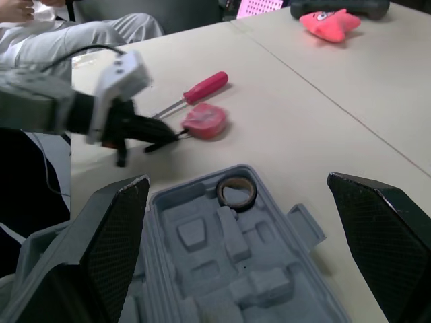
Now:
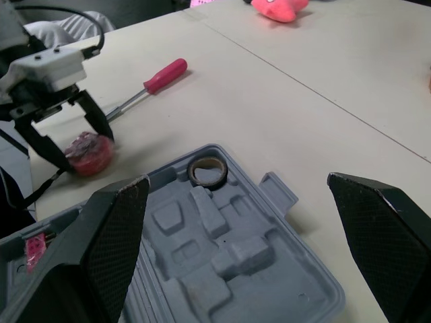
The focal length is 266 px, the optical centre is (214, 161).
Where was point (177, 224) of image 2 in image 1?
[200, 242]
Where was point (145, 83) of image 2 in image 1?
[184, 93]
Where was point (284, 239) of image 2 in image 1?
[306, 276]
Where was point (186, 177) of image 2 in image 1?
[214, 195]
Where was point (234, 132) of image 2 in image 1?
[267, 153]
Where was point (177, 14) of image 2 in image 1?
[223, 24]
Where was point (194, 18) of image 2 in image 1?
[240, 30]
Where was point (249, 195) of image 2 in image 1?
[275, 223]
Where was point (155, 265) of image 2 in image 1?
[174, 281]
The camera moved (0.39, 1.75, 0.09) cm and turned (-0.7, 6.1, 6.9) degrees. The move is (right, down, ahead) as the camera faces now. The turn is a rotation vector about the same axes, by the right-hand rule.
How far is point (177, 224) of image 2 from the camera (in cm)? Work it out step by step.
In image 1: (200, 242)
Lens distortion: small
With the camera's turn undone = (200, 242) rotated by (0.7, -6.1, -6.9) degrees = (181, 242)
Disparity in y = 242 − 224 = 18 px
Pixels from centre = 242 − 161 = 81 px
Depth = (focal length × move down − pixels from centre × move ahead) / disparity = (266 × 1.75 − 81 × 0.09) / 18 = (465.5 − 7.29) / 18 = 458.21 / 18 = 25.5 cm
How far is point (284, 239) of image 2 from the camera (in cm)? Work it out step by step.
In image 1: (306, 276)
Lens distortion: small
With the camera's turn undone = (306, 276) rotated by (0.7, -6.1, -6.9) degrees = (287, 259)
Disparity in y = 259 − 239 = 20 px
Pixels from centre = 259 − 161 = 98 px
Depth = (focal length × move down − pixels from centre × move ahead) / disparity = (266 × 1.75 − 98 × 0.09) / 20 = (465.5 − 8.82) / 20 = 456.68 / 20 = 22.8 cm
